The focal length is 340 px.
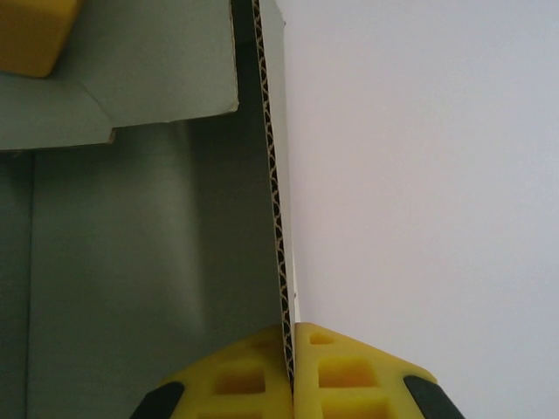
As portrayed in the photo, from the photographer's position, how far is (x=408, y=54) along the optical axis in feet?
1.268

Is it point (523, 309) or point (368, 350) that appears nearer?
point (368, 350)

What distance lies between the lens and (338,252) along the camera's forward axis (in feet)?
1.510

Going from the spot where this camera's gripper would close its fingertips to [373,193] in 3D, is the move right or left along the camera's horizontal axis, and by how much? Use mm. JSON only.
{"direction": "right", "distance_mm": 115}

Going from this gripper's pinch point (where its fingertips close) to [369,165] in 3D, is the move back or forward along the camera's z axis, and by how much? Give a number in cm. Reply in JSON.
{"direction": "forward", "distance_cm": 33.1}

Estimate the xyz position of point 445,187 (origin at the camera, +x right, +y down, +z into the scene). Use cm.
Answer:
(19.3, -2.5, 40.1)

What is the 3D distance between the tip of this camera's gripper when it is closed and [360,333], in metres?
0.418

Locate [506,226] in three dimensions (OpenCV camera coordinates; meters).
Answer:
(0.258, 0.020, 0.388)

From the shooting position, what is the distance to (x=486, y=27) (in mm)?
358

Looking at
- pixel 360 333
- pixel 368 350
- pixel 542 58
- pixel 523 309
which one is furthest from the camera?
pixel 360 333

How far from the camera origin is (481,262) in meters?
0.403

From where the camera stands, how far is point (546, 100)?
35.3cm

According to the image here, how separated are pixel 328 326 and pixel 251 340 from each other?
1.428ft

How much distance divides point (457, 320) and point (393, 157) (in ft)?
0.725

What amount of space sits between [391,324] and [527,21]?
378 mm

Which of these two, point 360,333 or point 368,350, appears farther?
point 360,333

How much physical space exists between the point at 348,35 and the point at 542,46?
7.86 inches

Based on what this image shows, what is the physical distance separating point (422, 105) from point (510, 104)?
8.9cm

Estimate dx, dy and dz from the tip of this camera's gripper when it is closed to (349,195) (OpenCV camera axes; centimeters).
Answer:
(8.7, -5.3, 34.7)

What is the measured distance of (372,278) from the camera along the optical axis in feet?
1.483

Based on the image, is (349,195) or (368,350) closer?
(368,350)

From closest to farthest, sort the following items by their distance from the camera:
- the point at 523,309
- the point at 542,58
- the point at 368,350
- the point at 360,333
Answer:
the point at 368,350, the point at 542,58, the point at 523,309, the point at 360,333

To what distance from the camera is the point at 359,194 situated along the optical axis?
0.436 meters

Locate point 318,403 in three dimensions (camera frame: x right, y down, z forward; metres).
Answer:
(0.006, 0.033, 0.057)

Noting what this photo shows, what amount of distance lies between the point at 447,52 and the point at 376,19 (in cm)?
8.9

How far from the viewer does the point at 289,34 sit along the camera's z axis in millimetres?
424

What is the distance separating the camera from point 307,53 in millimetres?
423
